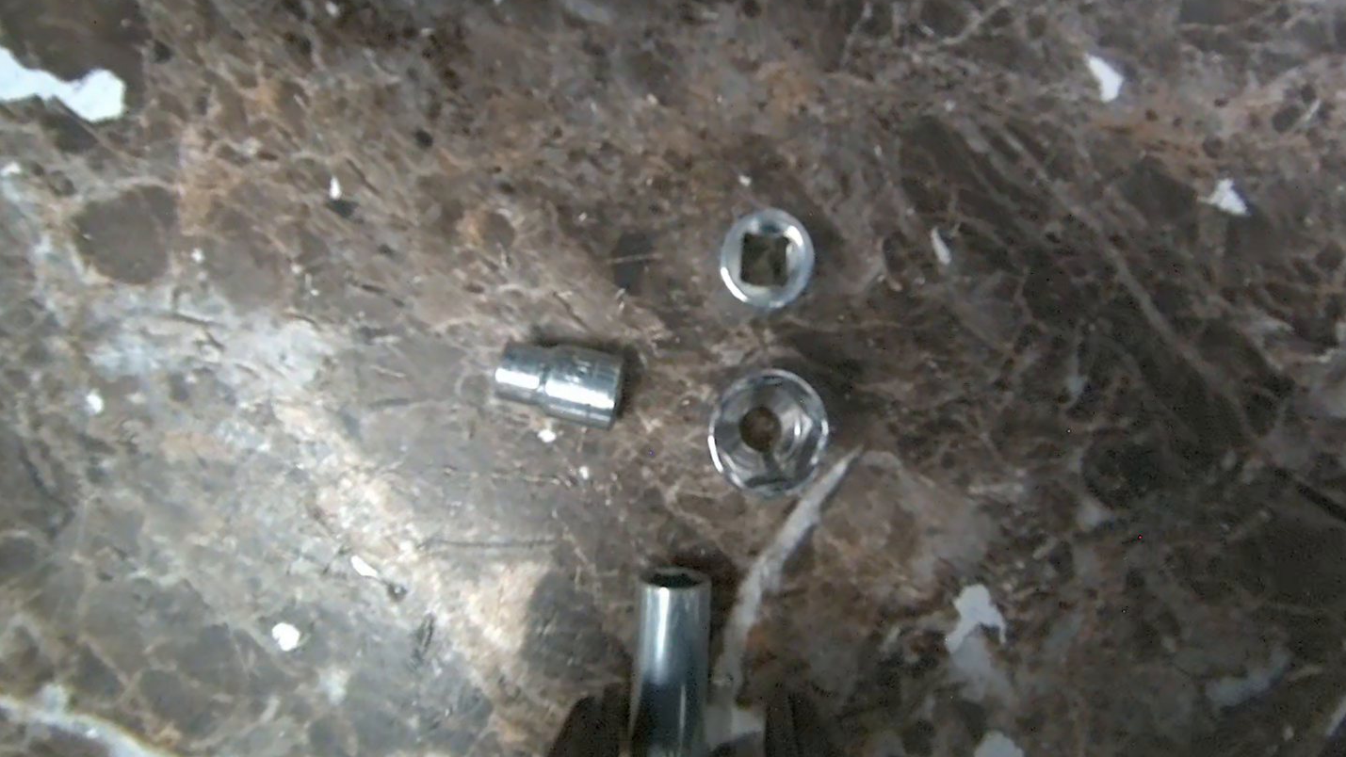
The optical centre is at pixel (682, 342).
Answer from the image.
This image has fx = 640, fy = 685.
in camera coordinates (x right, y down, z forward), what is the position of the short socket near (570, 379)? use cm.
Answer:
(-1.7, 0.4, 9.4)
